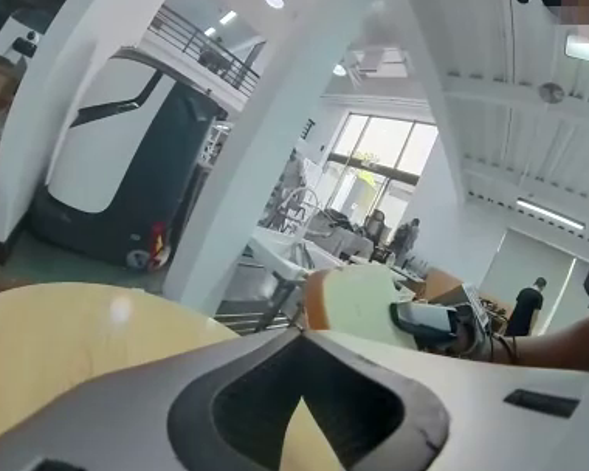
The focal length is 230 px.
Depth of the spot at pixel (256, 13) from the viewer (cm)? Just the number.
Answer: 434
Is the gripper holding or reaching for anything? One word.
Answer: Unclear
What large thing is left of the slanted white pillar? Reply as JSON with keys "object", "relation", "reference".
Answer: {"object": "white and dark vehicle", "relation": "left of", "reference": "slanted white pillar"}
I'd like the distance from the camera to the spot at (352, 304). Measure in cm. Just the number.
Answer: 18
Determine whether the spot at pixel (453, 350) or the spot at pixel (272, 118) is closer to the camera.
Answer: spot at pixel (453, 350)
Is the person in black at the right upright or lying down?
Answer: The person in black is upright.
